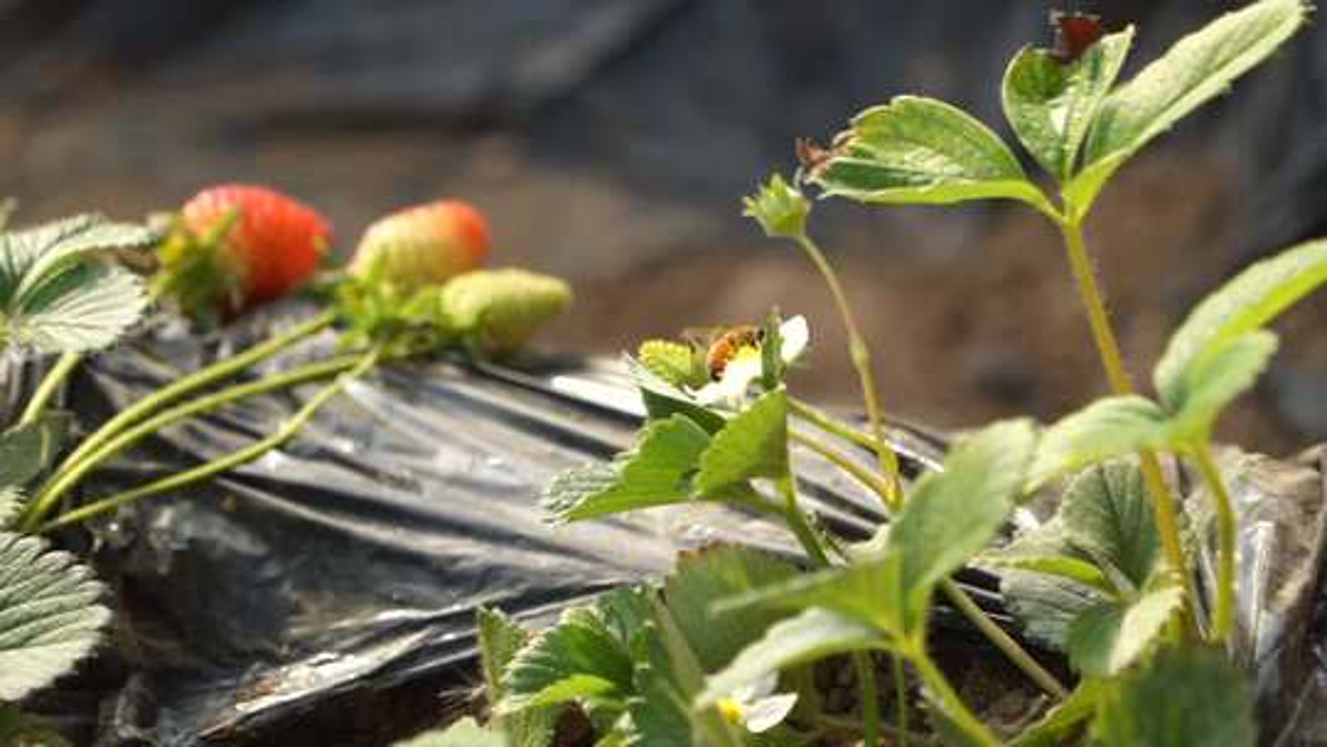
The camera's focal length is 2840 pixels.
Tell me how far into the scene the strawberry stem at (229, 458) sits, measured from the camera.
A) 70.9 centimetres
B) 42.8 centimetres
A

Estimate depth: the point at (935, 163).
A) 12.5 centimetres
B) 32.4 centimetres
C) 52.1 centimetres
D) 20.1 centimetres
C

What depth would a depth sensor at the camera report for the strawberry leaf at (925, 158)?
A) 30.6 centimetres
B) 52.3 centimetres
B

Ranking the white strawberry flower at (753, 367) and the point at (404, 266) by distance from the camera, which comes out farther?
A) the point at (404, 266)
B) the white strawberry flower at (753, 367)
A

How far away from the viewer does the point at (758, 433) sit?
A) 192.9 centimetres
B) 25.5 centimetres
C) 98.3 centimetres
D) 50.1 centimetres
D

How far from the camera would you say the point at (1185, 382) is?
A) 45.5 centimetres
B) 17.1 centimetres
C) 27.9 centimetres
A

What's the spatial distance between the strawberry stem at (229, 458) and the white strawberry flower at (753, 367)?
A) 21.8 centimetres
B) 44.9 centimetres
A

